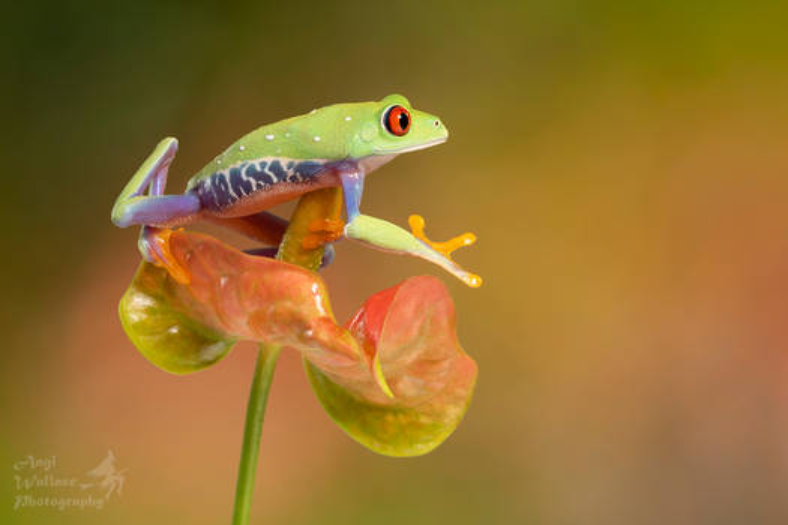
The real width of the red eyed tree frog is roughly 0.9in.
